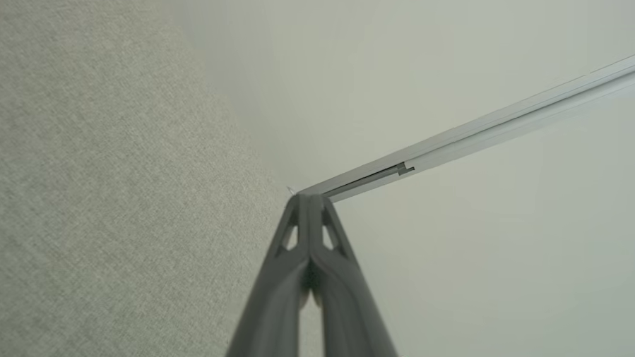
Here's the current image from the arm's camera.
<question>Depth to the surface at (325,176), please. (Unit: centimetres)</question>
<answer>Somewhere near 78.1 centimetres.</answer>
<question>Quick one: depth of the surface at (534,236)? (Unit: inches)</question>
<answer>I'd say 31.1 inches.</answer>
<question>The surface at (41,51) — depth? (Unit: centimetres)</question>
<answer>Looks like 20.1 centimetres.</answer>
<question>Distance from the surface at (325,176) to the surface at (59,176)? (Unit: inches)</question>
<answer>Straight line: 24.4 inches.</answer>
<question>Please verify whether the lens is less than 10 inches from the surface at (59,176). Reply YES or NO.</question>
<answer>YES</answer>
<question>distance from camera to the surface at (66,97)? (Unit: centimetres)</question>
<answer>Depth: 20.4 centimetres.</answer>
